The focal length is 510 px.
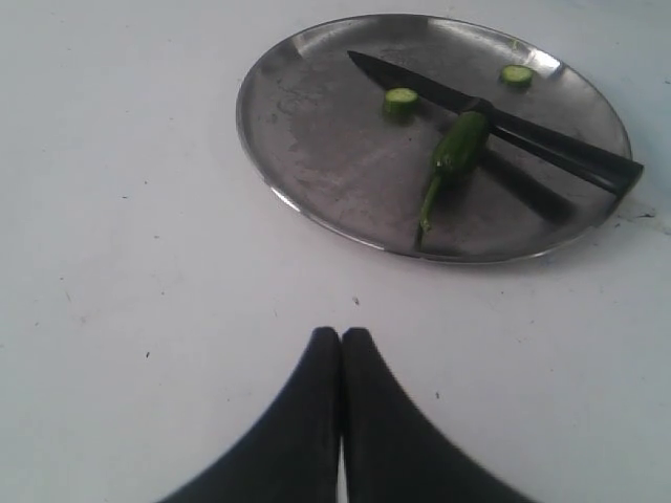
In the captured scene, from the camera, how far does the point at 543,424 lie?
0.722 feet

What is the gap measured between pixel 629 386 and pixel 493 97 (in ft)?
0.740

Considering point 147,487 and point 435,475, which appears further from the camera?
point 147,487

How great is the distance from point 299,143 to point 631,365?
0.716 feet

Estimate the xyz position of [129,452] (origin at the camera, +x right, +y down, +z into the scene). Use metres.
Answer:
(-0.078, 0.085, 0.199)

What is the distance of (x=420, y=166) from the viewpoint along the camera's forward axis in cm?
32.6

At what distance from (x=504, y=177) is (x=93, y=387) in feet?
0.831

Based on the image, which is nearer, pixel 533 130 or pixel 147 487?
pixel 147 487

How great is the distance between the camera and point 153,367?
22.3 centimetres

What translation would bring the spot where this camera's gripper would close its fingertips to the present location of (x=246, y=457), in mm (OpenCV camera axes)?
(-13, -2, -51)

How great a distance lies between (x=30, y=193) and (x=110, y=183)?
1.60 inches

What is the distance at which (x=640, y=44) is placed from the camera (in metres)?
0.452

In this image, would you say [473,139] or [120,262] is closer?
[120,262]

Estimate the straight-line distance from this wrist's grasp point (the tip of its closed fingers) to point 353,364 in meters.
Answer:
0.024

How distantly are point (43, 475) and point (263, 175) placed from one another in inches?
6.89

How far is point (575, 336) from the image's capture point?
0.251 metres

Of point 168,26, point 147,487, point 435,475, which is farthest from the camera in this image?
point 168,26

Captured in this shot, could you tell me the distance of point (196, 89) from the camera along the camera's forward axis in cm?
37.0

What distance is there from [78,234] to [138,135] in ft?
0.284

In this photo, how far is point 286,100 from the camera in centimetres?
36.1

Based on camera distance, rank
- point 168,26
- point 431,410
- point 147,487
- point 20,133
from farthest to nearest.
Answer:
point 168,26, point 20,133, point 431,410, point 147,487

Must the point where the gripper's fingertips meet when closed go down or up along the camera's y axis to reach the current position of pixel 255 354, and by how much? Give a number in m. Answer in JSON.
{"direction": "down", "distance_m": 0.025}

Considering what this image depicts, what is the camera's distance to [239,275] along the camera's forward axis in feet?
0.853

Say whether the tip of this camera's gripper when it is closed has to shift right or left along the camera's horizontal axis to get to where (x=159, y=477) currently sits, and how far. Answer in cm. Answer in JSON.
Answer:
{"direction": "left", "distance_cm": 6.6}

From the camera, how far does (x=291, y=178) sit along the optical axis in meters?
0.304

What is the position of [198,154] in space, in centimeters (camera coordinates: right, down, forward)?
(-8.4, -4.6, 32.1)

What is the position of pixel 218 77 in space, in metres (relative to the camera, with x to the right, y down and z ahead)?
(-0.085, -0.112, 0.384)
